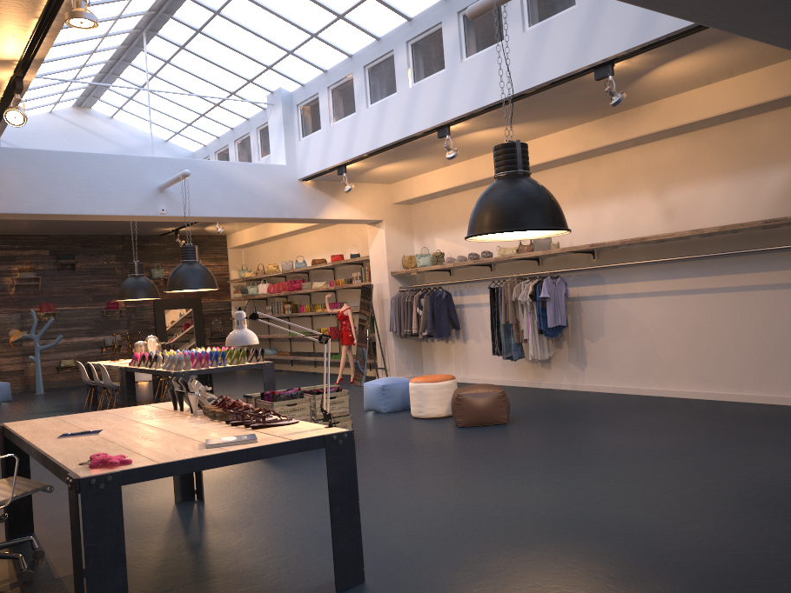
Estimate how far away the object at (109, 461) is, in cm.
320.8
